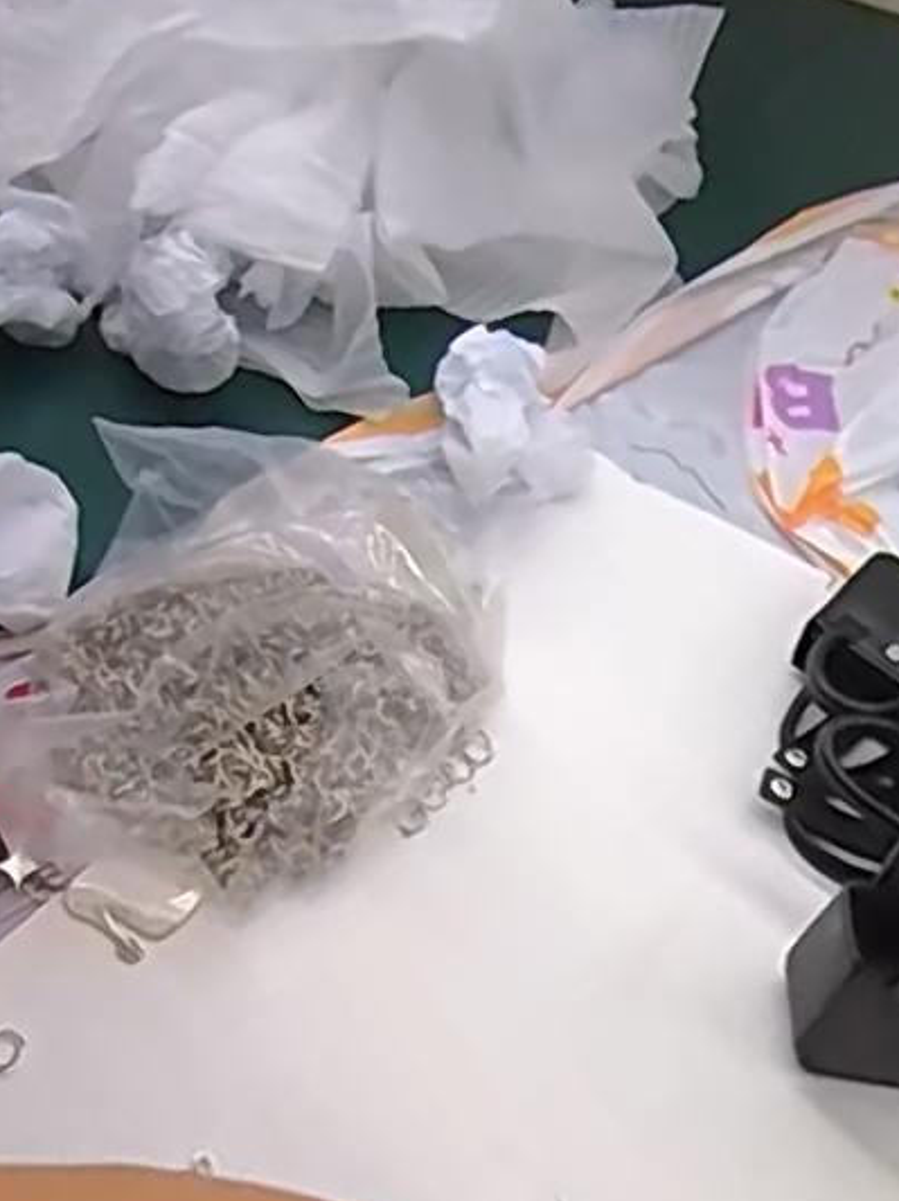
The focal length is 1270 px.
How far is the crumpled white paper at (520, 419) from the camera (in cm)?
60.6
